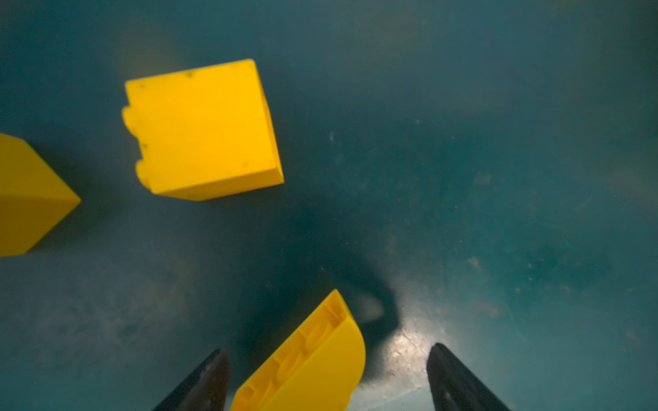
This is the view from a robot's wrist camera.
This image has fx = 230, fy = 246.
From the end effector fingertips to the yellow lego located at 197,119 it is 9 cm.
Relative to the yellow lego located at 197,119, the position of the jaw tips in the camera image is lower.
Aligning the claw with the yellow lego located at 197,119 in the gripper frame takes 4 cm left and 8 cm up.
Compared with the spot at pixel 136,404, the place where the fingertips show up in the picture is higher.
